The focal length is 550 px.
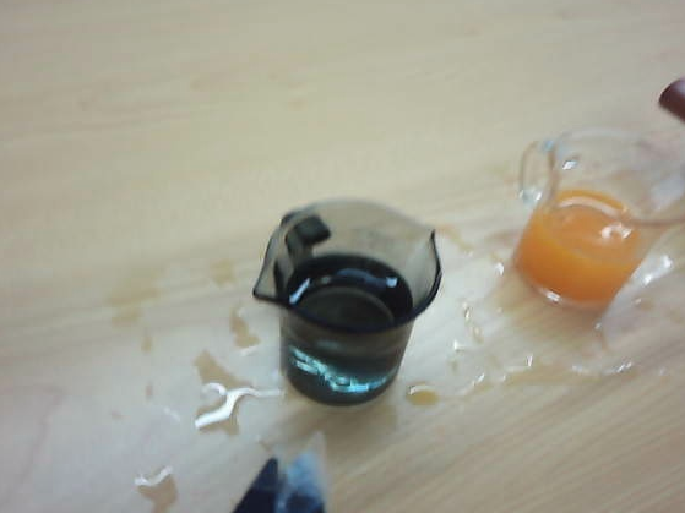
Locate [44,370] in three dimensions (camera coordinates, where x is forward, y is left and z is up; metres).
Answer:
(0.215, 0.115, -0.044)

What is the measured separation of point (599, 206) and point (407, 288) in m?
0.104

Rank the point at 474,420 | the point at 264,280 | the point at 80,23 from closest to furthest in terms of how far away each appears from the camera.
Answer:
the point at 264,280, the point at 474,420, the point at 80,23

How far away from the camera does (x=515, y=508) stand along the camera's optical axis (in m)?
0.196

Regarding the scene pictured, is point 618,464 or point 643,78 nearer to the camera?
point 618,464

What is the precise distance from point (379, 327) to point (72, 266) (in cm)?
15.6

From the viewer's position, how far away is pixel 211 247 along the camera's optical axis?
264 mm

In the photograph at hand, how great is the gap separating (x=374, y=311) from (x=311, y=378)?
0.119 ft

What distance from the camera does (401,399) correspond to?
0.220 m

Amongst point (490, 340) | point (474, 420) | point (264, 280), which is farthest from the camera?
point (490, 340)

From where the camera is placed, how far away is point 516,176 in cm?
31.8

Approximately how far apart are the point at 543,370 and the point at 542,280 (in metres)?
0.043

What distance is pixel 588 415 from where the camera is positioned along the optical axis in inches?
8.76

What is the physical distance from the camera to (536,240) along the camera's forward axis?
25.2 cm

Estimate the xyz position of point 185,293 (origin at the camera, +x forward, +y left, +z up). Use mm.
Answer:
(245, 69, -16)

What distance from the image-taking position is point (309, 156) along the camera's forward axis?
1.032ft

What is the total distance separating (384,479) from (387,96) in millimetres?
245

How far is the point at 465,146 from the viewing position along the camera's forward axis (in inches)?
13.09

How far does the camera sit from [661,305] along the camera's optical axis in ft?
0.865

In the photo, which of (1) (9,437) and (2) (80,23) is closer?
(1) (9,437)

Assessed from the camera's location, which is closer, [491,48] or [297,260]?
[297,260]

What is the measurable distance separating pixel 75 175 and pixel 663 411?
0.965 ft

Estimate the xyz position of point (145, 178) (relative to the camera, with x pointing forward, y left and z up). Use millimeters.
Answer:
(292, 103, 41)
